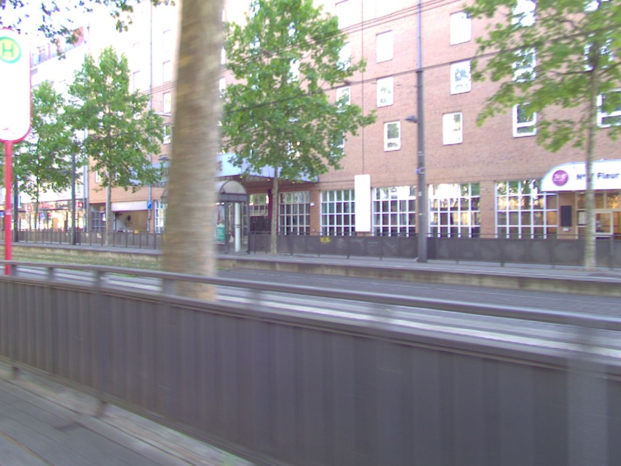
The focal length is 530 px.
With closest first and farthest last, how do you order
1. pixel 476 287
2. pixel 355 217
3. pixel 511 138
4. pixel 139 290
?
pixel 139 290 → pixel 476 287 → pixel 511 138 → pixel 355 217

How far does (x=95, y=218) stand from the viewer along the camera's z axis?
56.3 metres

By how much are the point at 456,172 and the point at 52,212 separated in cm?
4705

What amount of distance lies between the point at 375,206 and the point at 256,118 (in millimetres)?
15232

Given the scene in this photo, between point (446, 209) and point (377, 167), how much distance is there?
6745mm

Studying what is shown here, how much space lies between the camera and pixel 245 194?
23.2 metres

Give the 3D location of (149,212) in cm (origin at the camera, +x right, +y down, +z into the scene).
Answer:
(-1503, -183, 4844)

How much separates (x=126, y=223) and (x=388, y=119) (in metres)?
33.4

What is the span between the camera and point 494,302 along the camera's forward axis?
36.1ft

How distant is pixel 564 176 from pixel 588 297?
14191 mm

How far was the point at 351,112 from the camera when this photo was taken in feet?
71.2

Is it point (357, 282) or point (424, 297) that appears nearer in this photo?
point (424, 297)

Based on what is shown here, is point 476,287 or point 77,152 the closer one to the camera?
point 476,287

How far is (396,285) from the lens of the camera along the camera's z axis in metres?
14.1

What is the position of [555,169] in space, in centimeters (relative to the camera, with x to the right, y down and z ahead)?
(1217, -310, 2714)

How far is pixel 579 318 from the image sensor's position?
9.16 meters

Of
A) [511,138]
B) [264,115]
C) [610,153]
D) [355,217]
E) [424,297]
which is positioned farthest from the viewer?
[355,217]

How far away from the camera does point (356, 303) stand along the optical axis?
10955mm

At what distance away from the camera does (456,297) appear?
11600mm

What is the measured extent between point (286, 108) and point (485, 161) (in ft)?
43.5

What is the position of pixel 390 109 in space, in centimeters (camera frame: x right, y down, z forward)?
(490, -739, 3272)

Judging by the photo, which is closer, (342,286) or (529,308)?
(529,308)

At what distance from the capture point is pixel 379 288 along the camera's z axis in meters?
13.2
